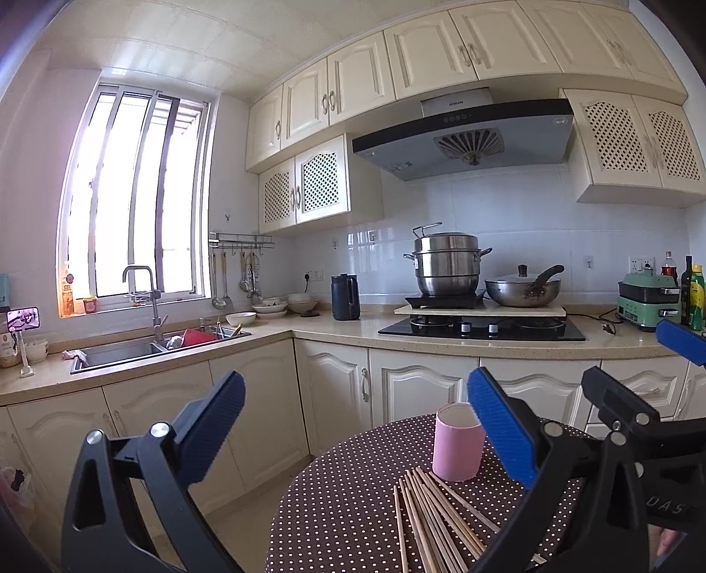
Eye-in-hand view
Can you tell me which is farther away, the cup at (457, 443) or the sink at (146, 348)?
sink
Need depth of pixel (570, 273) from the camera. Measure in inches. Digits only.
39.0
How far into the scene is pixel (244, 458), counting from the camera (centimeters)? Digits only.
94.7
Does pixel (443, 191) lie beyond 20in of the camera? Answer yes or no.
Yes
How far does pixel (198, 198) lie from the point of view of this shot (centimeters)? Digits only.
139.6
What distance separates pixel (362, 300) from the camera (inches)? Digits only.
66.8
